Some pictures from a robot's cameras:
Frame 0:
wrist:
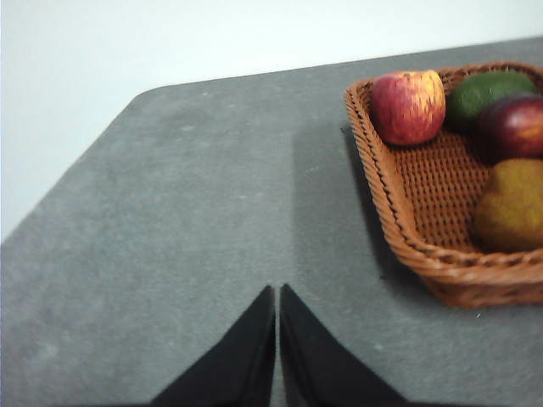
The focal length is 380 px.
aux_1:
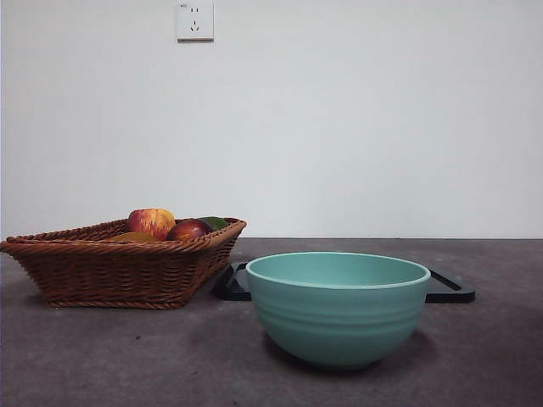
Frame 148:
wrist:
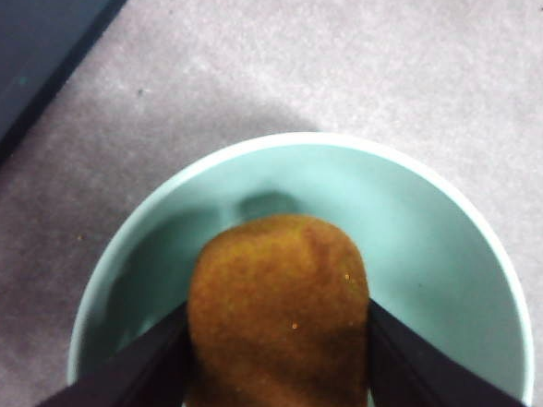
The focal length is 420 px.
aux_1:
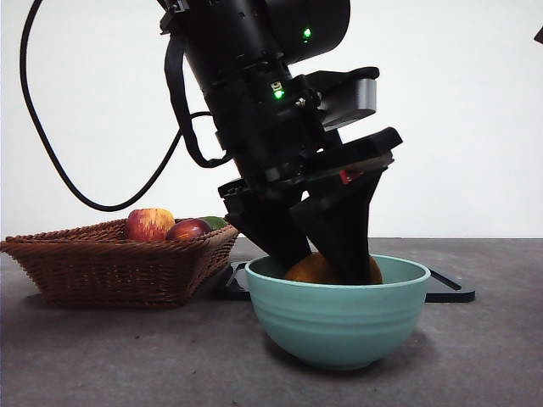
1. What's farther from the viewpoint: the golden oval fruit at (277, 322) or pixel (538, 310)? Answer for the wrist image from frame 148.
Pixel (538, 310)
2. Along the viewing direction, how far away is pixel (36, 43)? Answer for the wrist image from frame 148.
16.0 centimeters
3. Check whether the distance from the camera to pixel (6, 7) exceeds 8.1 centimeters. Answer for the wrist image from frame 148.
Yes
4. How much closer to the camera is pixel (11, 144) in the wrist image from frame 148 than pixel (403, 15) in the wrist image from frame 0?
49.3 centimeters
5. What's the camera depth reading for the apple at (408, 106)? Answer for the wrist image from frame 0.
35.2 centimeters
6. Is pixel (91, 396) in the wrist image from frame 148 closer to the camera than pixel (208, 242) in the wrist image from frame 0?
Yes
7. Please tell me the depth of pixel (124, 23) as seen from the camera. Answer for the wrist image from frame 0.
65.3 centimeters
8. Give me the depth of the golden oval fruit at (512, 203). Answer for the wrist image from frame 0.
23.7 centimeters
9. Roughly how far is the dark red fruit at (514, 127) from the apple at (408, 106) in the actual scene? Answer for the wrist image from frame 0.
8.7 centimeters
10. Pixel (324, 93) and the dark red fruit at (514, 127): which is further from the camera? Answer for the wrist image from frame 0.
Pixel (324, 93)
